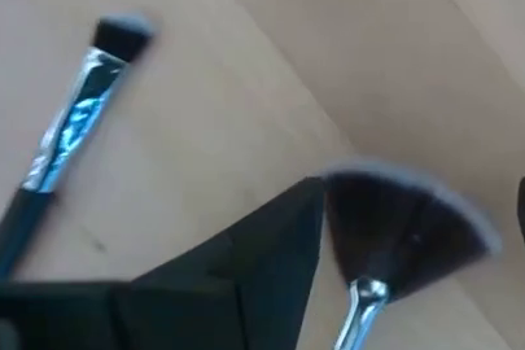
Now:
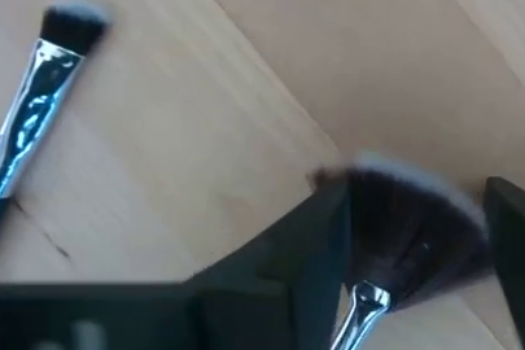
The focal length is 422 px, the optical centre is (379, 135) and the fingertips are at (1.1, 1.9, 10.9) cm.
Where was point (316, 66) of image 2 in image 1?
[339, 77]
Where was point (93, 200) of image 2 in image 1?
[129, 197]
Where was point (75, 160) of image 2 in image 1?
[115, 159]
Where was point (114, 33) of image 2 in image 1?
[158, 43]
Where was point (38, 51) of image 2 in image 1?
[89, 58]
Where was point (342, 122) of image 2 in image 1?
[361, 128]
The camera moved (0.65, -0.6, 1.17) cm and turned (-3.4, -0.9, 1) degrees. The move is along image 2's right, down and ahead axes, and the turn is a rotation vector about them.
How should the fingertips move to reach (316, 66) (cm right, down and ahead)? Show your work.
Match in image 1: (339, 77)
Lens distortion: small
With the camera's turn undone = (339, 77) rotated by (3.4, 0.9, -1) degrees = (344, 52)
Disparity in x = 344 − 316 = 28 px
Pixels from centre = 344 − 379 = -35 px
Depth = (focal length × move right − pixels from centre × move ahead) ÷ disparity = (422 × 0.65 − (-35) × 1.17) ÷ 28 = (274.3 − (-40.95)) ÷ 28 = 315.25 ÷ 28 = 11.3 cm
Right of the camera = (x − centre x) × depth ÷ focal length = (316 − 379) × 11.3 ÷ 422 = -1.7 cm
Down from the camera = (y − centre y) × depth ÷ focal length = (66 − 135) × 11.3 ÷ 422 = -1.8 cm
Offset = (right, down, depth) − fingertips = (-1.7, -1.8, 11.3) − (1.1, 1.9, 10.9) = (-2.8, -3.7, 0.4) cm
If I closed now, would that point be between the fingertips? no
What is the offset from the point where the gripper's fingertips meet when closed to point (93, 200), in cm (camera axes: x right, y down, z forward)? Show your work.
Match in image 1: (129, 197)
Lens distortion: small
With the camera's turn undone = (129, 197) rotated by (3.4, 0.9, -1) degrees = (140, 175)
Disparity in x = 140 − 93 = 47 px
Pixels from centre = 140 − 379 = -239 px
Depth = (focal length × move right − pixels from centre × move ahead) ÷ disparity = (422 × 0.65 − (-239) × 1.17) ÷ 47 = (274.3 − (-279.63)) ÷ 47 = 553.93 ÷ 47 = 11.8 cm
Right of the camera = (x − centre x) × depth ÷ focal length = (93 − 379) × 11.8 ÷ 422 = -8.0 cm
Down from the camera = (y − centre y) × depth ÷ focal length = (200 − 135) × 11.8 ÷ 422 = 1.8 cm
Offset = (right, down, depth) − fingertips = (-8.0, 1.8, 11.8) − (1.1, 1.9, 10.9) = (-9.1, -0.1, 0.9) cm
If I closed now, would that point be between the fingertips? no
